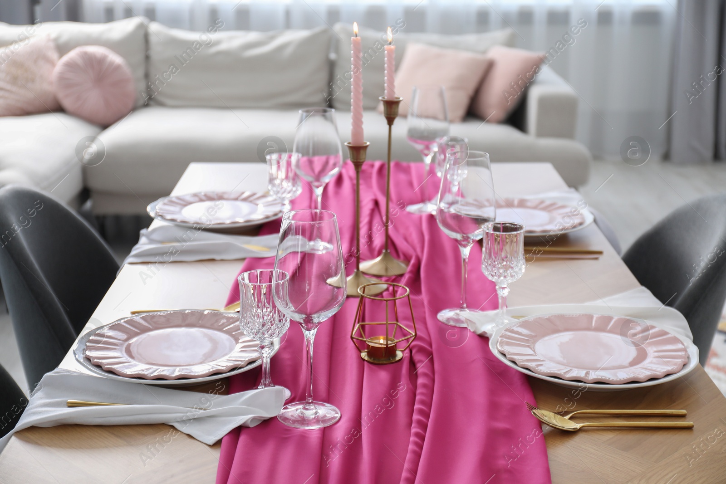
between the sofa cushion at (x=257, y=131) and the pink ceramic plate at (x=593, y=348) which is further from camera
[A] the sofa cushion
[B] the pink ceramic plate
A
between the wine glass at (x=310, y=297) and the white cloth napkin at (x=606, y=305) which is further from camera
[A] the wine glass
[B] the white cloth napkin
B
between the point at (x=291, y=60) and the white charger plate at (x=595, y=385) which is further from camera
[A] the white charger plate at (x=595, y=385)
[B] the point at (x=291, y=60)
B
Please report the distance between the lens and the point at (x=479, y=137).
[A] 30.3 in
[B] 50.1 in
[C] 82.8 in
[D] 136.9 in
D
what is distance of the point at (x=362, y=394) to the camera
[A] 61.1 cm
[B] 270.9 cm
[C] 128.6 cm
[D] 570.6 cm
C
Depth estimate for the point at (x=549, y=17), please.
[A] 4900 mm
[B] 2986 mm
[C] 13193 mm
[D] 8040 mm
A
